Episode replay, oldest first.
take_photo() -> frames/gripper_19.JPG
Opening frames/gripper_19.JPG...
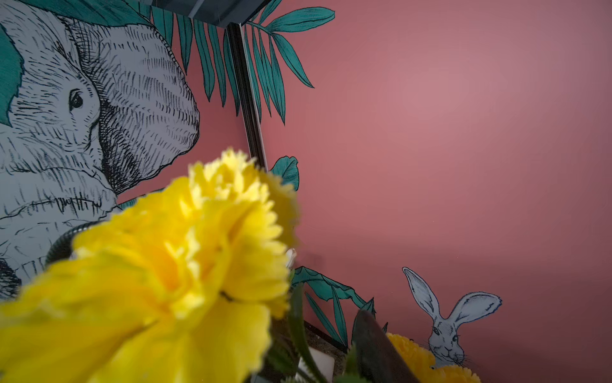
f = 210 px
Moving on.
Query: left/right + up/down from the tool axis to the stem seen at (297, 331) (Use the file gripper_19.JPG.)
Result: left by 0.003 meters, then down by 0.004 meters
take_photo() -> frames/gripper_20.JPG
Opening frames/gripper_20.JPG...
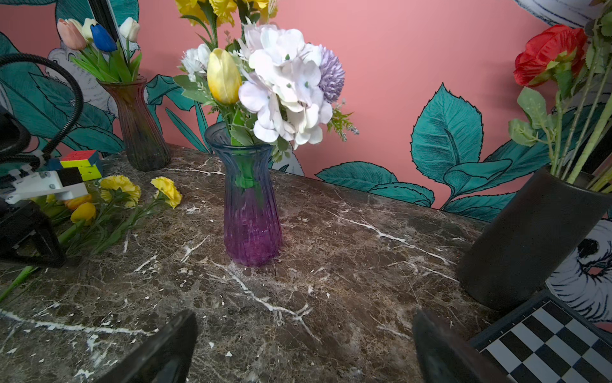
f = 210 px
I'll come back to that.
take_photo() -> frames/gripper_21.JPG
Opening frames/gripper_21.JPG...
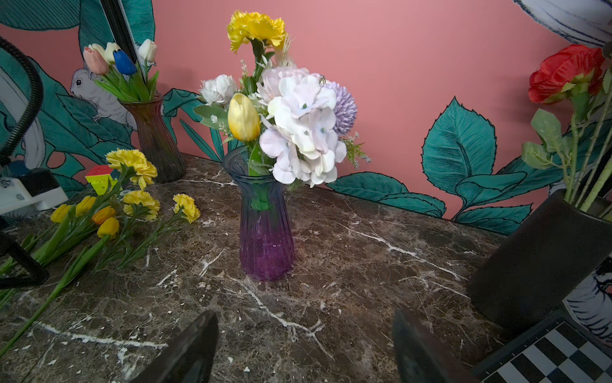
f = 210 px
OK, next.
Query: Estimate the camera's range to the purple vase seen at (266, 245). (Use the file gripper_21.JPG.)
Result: approximately 0.353 meters
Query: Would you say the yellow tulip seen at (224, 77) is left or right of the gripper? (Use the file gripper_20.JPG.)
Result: left
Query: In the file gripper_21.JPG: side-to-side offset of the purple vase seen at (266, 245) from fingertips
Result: left by 0.063 meters
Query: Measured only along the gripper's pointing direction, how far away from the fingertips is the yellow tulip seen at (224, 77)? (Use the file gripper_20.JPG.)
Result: approximately 0.164 meters
